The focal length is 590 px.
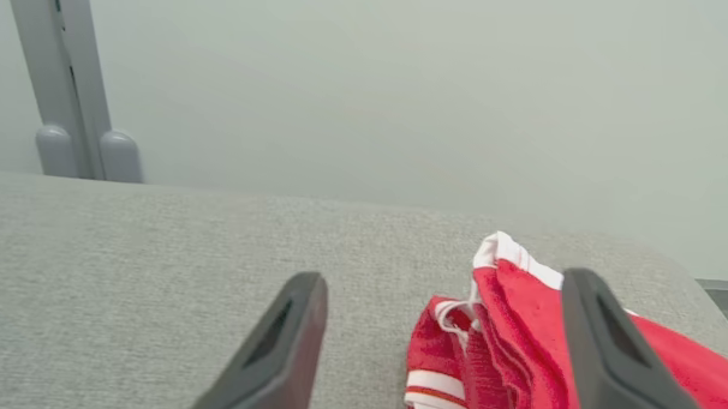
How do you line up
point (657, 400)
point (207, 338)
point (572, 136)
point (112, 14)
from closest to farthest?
point (657, 400) < point (207, 338) < point (112, 14) < point (572, 136)

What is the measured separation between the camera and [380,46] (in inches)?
25.71

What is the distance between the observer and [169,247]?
35.8 centimetres

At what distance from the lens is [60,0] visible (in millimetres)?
635

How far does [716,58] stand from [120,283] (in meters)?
0.670

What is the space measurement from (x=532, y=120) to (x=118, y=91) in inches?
18.68

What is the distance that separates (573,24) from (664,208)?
307 mm

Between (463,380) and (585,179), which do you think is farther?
(585,179)

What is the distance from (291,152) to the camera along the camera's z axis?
28.74 inches

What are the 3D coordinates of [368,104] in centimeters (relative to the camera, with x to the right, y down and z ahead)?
(0.6, -11.4, 69.3)

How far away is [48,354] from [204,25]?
446mm

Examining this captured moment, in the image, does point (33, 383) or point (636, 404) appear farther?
point (33, 383)

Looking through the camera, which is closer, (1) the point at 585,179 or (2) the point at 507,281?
(2) the point at 507,281

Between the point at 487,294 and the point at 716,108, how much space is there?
63.0cm

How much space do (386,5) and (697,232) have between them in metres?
0.546

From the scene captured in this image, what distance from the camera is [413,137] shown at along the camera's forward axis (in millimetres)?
714

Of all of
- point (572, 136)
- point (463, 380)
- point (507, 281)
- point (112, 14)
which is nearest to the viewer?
point (507, 281)

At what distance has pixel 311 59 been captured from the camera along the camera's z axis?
662mm

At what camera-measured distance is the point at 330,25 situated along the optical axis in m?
0.642

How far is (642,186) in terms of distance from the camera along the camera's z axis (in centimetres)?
76.1

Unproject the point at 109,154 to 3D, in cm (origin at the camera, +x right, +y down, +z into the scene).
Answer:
(-29.7, -5.8, 72.8)

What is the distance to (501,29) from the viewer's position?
64.2cm

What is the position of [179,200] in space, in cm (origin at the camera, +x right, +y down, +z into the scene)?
(-12.1, -0.2, 40.6)
